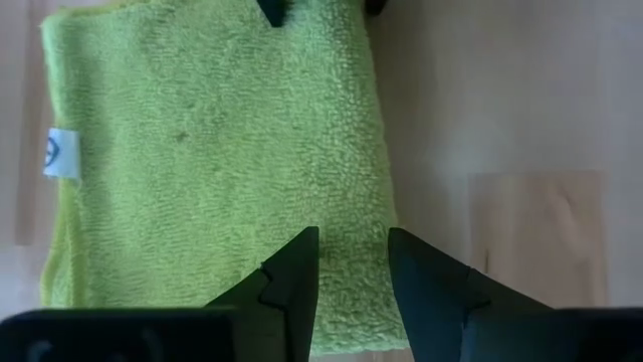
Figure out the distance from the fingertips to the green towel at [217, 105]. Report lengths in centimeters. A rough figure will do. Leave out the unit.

8

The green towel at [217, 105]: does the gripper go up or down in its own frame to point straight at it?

up

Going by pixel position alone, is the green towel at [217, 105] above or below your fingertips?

above

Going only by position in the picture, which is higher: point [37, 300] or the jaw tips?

the jaw tips

